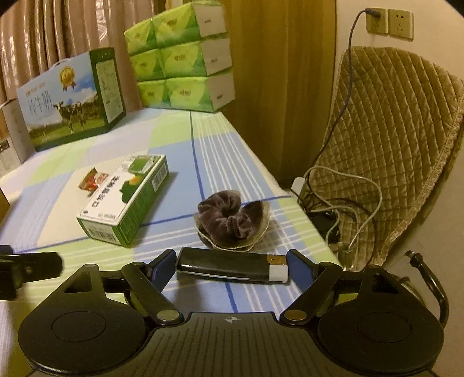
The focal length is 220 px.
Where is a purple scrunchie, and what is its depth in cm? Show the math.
Location: (232, 222)
Endpoints: (197, 207), (258, 230)
Span in pixels = sqrt((258 - 197)^2 + (230 - 207)^2) = 65 px
Real span: about 5.3 cm
Depth = focal length * real span / span in pixels = 220 * 5.3 / 65 = 17.9 cm
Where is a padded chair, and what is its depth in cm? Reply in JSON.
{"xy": [388, 151], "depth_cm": 43.9}
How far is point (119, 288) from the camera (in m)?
0.08
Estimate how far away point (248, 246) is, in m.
0.17
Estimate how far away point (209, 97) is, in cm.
41.1
